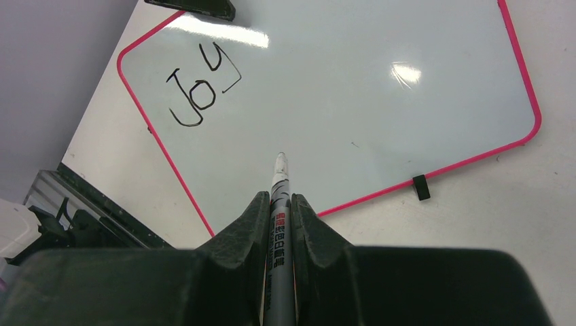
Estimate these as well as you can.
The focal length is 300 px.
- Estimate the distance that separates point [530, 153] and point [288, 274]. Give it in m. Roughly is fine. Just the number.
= 0.37
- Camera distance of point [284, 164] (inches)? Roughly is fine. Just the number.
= 7
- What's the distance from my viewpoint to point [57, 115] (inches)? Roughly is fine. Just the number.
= 26
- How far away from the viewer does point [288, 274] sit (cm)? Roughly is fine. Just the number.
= 10
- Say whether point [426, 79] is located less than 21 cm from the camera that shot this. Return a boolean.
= False
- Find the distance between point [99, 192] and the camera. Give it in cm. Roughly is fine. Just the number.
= 60
